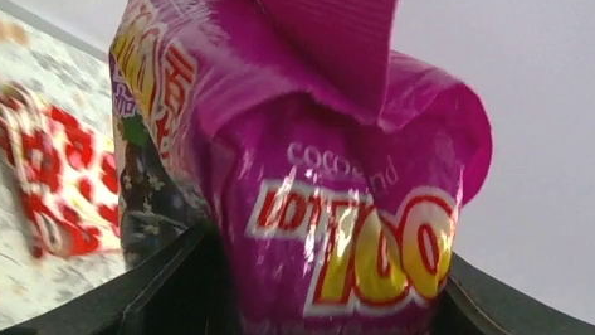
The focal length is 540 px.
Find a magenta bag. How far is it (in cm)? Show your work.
Position in the image: (323, 135)
Edges: (206, 203), (491, 146)
Apparent size = √((491 - 206)² + (203 - 146)²) = 291 px
True size ≈ 5.5 cm
Distance = focal length · true size / apparent size = 540 · 5.5 / 291 = 10.2 cm
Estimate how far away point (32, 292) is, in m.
0.502
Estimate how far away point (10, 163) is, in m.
0.519
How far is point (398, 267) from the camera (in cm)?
9.3
